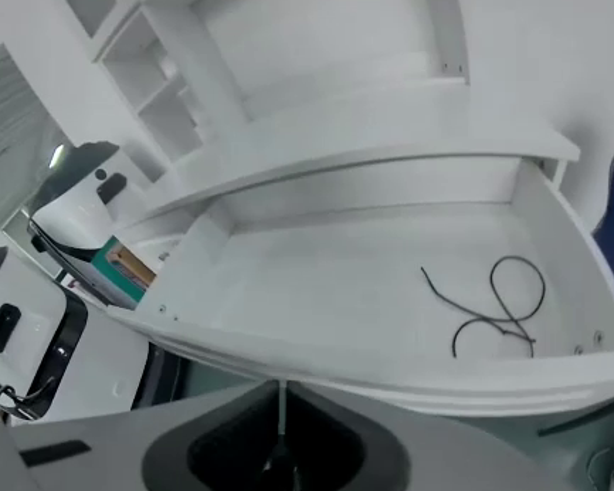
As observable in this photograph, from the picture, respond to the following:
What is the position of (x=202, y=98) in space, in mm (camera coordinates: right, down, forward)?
(-305, -459, 563)

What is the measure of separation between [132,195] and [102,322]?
60.3cm

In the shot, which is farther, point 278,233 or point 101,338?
point 101,338

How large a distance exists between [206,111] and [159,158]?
647 millimetres

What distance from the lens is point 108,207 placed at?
723mm

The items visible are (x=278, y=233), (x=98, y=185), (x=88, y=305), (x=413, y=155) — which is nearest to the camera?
(x=413, y=155)

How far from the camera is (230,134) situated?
679mm

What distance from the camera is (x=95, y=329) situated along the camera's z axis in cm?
59.8

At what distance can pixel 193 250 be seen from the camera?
1.225 ft

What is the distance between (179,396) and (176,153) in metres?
1.139

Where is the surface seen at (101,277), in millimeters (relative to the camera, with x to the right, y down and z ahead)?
(-802, 95, 624)

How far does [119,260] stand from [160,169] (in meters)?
0.698

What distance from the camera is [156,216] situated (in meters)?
0.425

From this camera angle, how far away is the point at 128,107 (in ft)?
1.868

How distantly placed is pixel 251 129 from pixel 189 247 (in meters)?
0.462

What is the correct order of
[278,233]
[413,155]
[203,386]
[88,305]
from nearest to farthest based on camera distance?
1. [413,155]
2. [278,233]
3. [88,305]
4. [203,386]

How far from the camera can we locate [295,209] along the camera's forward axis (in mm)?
432

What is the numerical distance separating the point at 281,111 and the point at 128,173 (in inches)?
30.43

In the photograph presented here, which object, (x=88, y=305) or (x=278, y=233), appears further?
(x=88, y=305)

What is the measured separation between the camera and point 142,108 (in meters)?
0.583

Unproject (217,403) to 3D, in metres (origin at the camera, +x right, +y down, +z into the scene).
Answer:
(-0.036, 0.063, 0.068)

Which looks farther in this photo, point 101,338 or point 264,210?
point 101,338

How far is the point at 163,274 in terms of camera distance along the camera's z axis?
1.031 feet
